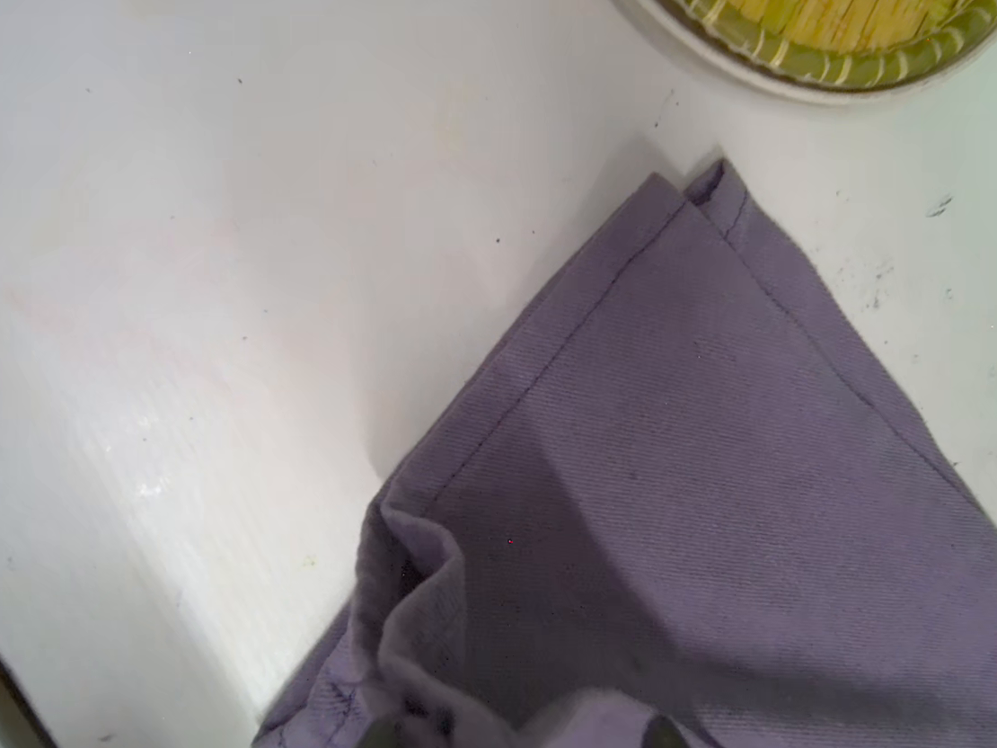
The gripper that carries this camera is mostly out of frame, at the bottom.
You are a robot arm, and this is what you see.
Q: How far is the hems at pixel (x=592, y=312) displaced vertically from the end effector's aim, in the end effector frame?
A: up 0.025 metres
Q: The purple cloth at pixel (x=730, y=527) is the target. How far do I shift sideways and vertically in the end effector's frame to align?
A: right 0.074 metres and down 0.043 metres
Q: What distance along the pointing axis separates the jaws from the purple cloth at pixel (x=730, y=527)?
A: approximately 0.106 metres
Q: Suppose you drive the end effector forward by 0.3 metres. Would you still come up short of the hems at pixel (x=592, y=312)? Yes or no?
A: no
